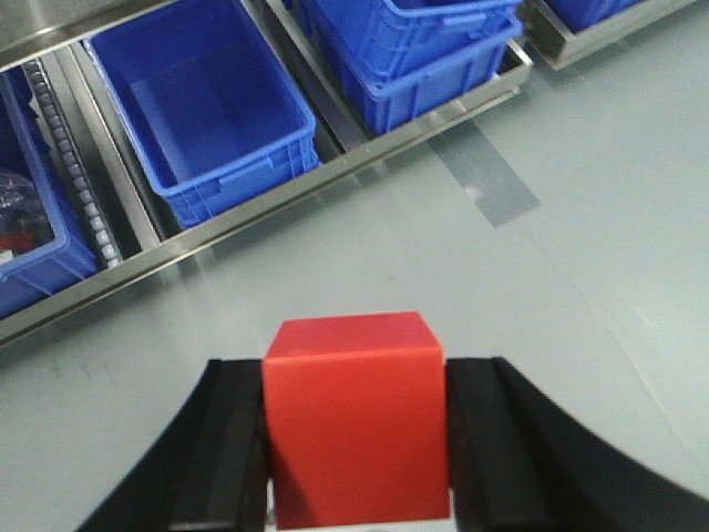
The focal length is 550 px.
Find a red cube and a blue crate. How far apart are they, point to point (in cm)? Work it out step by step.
Red cube: at (356, 382), depth: about 10.9 cm
Blue crate: at (219, 122), depth: about 127.8 cm
Offset in the image plane: about 44.4 cm
Depth offset = 127.8 - 10.9 = 116.9 cm
Straight-line distance = sqrt(offset in the image plane^2 + depth offset^2) = sqrt(44.4^2 + 116.9^2) = 125.0 cm
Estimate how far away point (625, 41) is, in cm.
159.7
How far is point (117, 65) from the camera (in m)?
1.29
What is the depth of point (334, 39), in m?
1.18
